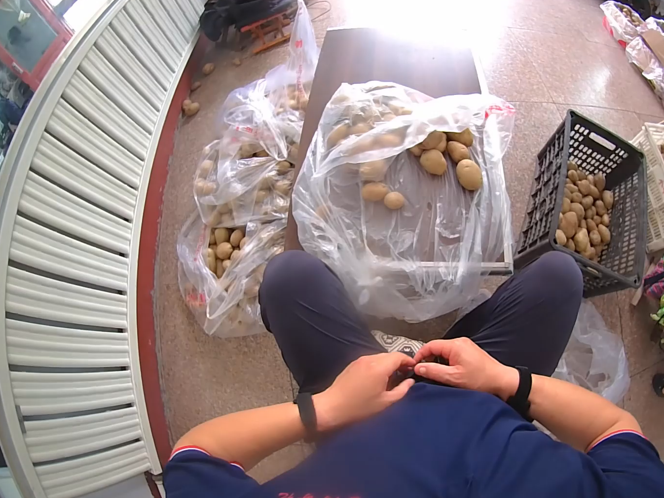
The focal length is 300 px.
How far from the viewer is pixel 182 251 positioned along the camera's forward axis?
975 mm

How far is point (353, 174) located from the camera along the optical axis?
2.203 feet

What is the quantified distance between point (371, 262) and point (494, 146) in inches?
16.70

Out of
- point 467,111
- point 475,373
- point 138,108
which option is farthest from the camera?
point 138,108

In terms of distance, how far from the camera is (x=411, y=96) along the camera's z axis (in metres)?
0.656

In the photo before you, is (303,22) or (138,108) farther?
(138,108)

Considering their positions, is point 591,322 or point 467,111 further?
point 591,322

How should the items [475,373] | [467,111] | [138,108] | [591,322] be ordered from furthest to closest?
[138,108] > [591,322] > [467,111] > [475,373]

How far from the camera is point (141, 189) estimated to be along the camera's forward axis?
92.7 cm

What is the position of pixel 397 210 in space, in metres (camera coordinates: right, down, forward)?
(0.148, -0.088, 0.669)

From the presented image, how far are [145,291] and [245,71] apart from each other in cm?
109.1

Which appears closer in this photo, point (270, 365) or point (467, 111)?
point (467, 111)

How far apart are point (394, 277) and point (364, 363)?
0.971 feet

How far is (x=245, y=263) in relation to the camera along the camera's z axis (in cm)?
83.9

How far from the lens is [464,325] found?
2.174 ft

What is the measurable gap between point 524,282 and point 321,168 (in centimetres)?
45.0

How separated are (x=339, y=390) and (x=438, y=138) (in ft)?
1.857

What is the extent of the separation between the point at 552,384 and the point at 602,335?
62.9cm

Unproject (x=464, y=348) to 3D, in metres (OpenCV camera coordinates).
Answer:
(0.174, 0.136, 0.359)

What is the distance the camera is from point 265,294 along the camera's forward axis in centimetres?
48.9

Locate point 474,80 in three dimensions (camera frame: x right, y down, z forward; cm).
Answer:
(40.8, -51.1, 72.0)

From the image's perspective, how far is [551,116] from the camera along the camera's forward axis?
88.2 cm

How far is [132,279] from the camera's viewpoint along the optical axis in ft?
2.775
